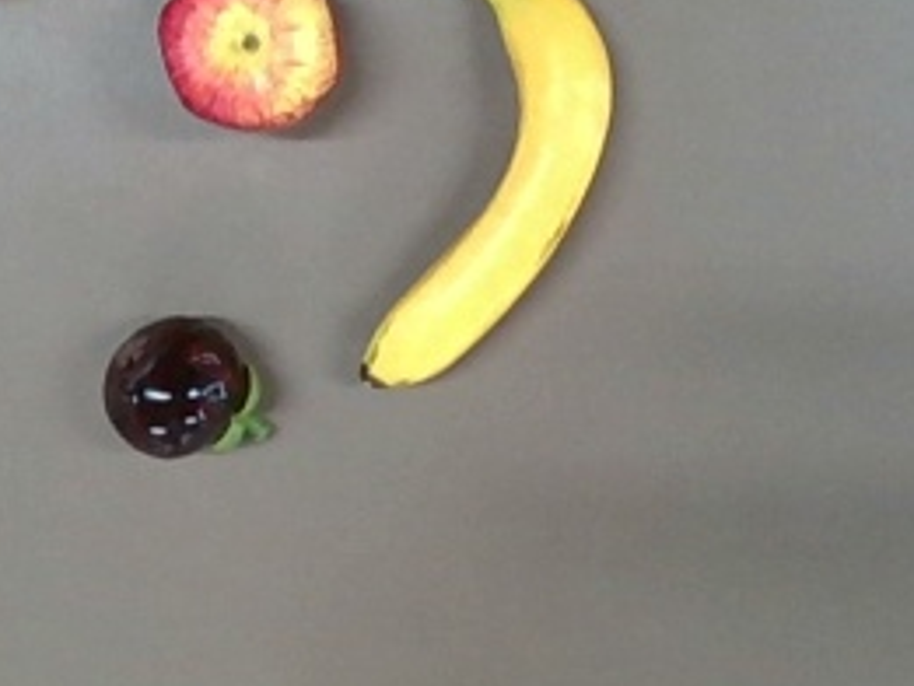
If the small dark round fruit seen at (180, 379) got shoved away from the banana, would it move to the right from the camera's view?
No
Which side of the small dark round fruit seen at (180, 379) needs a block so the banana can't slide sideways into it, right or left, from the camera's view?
Right
